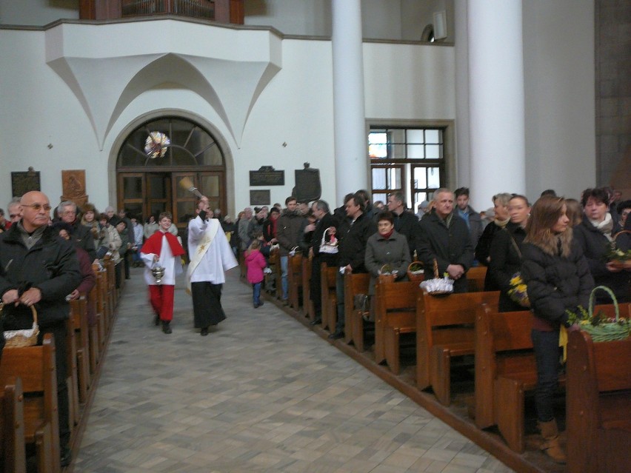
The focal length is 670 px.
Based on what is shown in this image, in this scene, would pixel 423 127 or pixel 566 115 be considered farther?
pixel 423 127

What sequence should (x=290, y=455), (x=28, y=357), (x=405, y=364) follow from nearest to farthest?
(x=28, y=357)
(x=290, y=455)
(x=405, y=364)

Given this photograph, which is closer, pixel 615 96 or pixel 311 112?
pixel 615 96

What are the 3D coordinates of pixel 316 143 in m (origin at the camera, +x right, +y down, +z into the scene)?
(0.03, -2.22, 16.14)

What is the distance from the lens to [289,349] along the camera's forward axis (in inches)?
282

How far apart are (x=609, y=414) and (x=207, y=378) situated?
371cm

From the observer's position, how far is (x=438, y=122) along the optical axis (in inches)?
652

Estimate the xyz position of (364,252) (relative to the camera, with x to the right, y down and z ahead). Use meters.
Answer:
(0.50, 0.17, 6.92)

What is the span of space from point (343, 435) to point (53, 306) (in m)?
2.02

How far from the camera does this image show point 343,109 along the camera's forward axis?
583 inches

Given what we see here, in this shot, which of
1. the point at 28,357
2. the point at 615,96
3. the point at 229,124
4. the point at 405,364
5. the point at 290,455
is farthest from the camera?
the point at 229,124

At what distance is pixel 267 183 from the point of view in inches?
630

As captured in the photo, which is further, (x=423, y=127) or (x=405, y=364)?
(x=423, y=127)

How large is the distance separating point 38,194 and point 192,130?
12.6 meters

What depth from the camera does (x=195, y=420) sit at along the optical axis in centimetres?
489

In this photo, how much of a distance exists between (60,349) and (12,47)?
12.4m

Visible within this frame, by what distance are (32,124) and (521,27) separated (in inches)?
409

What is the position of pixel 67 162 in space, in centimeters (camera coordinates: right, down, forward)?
(-560, -167, 1520)

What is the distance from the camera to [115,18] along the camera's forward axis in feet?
48.0

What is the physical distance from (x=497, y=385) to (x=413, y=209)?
42.3 ft

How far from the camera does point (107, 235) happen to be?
1043cm

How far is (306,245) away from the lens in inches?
351

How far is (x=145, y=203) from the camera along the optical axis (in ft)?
53.5
